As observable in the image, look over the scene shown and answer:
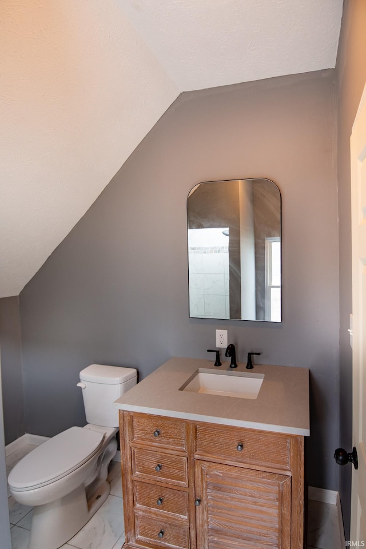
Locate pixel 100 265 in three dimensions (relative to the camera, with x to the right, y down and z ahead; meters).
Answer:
(-0.58, -0.06, 2.50)

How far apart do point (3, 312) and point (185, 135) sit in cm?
181

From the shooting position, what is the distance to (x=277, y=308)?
206 centimetres

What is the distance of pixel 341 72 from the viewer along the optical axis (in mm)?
1597

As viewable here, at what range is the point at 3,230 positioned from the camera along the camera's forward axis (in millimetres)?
2037

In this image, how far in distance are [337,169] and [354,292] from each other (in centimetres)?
106

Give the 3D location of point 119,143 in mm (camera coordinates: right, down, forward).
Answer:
(-392, -811, 2219)

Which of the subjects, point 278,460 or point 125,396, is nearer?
point 278,460

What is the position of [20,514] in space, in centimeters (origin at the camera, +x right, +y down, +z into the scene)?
(-98, 145, 215)

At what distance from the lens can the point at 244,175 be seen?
2121 millimetres

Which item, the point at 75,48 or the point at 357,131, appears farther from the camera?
the point at 75,48

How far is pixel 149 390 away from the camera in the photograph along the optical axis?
1.81m

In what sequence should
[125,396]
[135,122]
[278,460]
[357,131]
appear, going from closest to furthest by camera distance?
[357,131]
[278,460]
[125,396]
[135,122]

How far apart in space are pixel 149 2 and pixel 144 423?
1.83m

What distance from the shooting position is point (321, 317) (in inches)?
79.0

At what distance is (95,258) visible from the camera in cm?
251

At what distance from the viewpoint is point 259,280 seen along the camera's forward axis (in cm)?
208

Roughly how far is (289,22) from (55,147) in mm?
1259

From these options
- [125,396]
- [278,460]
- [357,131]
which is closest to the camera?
[357,131]

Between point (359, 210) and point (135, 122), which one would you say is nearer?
point (359, 210)

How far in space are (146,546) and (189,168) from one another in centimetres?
205

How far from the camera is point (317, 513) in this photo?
1.98 metres

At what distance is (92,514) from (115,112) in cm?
231
